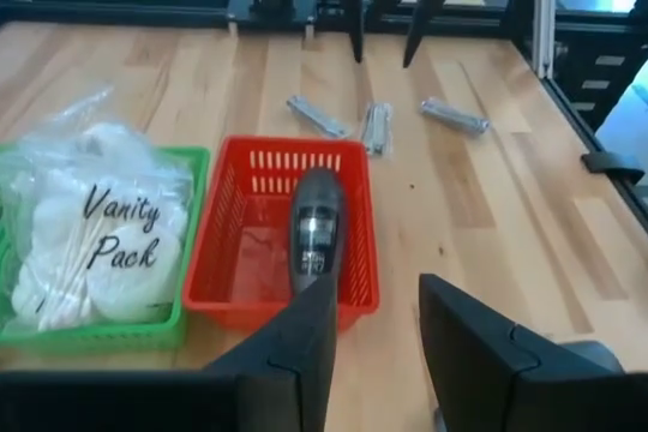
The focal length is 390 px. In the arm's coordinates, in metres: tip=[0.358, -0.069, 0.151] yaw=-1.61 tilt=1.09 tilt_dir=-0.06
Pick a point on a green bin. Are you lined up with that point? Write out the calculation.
Green bin: pixel (90, 331)
Going straight down, the gripper lands: below the picture
Offset right in the picture ~ -0.145 m
Offset up in the picture ~ 0.035 m
Picture right, in the arm's axes = (cos(yaw), sin(yaw)) = (cos(-1.61), sin(-1.61)) = (-0.039, -0.999)
Picture up, in the arm's axes = (-sin(yaw), cos(yaw)) = (0.999, -0.039)
Move = offset right * picture right + offset up * picture up = -0.145 * (-0.039, -0.999) + 0.035 * (0.999, -0.039) = (0.041, 0.143) m
Goal = tip + move = (0.358, -0.069) + (0.041, 0.143) = (0.399, 0.074) m
Distance to move = sqrt(0.041**2 + 0.143**2) = 0.149 m
Lined up (within 0.02 m)? 0.149 >= 0.02, so no
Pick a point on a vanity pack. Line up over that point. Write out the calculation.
Vanity pack: pixel (88, 245)
Going straight down, the gripper lands: below the picture
Offset right in the picture ~ -0.149 m
Offset up in the picture ~ 0.070 m
Picture right, in the arm's axes = (cos(yaw), sin(yaw)) = (cos(-1.61), sin(-1.61)) = (-0.039, -0.999)
Picture up, in the arm's axes = (-sin(yaw), cos(yaw)) = (0.999, -0.039)
Move = offset right * picture right + offset up * picture up = -0.149 * (-0.039, -0.999) + 0.070 * (0.999, -0.039) = (0.076, 0.146) m
Goal = tip + move = (0.358, -0.069) + (0.076, 0.146) = (0.434, 0.077) m
Distance to move = sqrt(0.076**2 + 0.146**2) = 0.165 m
Lined up before the move (within 0.02 m)? 0.165 >= 0.02, so no
